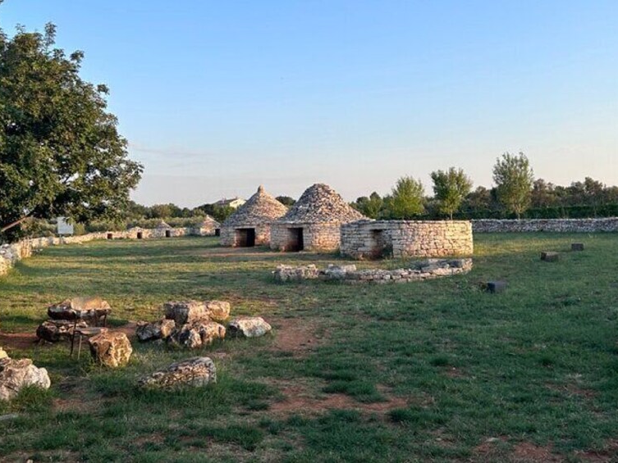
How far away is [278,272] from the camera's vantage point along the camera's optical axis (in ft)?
53.8

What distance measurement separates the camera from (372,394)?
6227mm

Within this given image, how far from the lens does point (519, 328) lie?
9247mm

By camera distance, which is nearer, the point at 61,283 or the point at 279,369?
the point at 279,369

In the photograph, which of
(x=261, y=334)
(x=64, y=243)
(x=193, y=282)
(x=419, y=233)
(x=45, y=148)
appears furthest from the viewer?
(x=64, y=243)

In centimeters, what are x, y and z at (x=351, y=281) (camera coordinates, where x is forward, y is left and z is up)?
(1547, -120, -140)

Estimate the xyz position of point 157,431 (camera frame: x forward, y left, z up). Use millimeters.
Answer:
(5164, 1417, -1869)

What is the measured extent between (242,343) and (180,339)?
96cm

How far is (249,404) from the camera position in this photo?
5984mm

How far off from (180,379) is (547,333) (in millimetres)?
5792

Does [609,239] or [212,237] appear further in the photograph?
[212,237]

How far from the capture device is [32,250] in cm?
3265

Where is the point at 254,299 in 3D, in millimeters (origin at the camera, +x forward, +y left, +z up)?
(13429, 1335, -1656)

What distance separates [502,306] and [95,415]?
8.27 meters

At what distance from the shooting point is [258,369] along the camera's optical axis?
24.3 ft

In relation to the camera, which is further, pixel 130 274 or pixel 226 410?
pixel 130 274

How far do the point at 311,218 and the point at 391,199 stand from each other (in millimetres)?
15806

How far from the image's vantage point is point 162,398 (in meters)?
6.00

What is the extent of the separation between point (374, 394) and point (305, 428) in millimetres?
1239

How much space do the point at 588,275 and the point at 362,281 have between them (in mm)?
6036

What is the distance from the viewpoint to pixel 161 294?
14458mm

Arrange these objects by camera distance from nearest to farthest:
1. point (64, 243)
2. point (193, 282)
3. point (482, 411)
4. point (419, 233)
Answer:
point (482, 411) → point (193, 282) → point (419, 233) → point (64, 243)

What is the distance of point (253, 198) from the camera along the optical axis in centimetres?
3833
